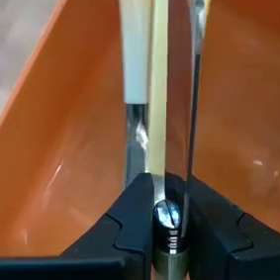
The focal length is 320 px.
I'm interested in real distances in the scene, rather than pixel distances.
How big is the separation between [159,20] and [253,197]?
0.100 m

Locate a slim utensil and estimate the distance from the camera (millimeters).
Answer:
(157, 77), 112 millimeters

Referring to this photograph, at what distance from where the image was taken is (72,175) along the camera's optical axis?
183 mm

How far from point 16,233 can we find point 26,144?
0.194 feet

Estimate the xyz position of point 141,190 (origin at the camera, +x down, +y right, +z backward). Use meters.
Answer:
(0.014, 0.000, -0.091)

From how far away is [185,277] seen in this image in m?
0.087

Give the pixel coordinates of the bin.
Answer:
[53, 157]

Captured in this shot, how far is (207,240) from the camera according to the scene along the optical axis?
0.074 meters

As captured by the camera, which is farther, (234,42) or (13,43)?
(13,43)

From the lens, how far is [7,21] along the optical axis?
7.92 inches

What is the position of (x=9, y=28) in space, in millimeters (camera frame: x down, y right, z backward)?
(-69, -81, -201)

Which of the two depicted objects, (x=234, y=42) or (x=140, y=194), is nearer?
(x=140, y=194)

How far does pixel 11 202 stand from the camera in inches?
6.96

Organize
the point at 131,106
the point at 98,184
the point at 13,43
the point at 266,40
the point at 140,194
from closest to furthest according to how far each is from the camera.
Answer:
the point at 140,194 < the point at 131,106 < the point at 266,40 < the point at 98,184 < the point at 13,43

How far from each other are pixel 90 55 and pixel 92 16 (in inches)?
0.82

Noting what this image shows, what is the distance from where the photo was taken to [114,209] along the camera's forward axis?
3.10 inches

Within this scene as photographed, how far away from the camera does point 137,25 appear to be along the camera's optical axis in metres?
0.111

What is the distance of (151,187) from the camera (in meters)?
0.093

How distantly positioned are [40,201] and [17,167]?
2.9cm
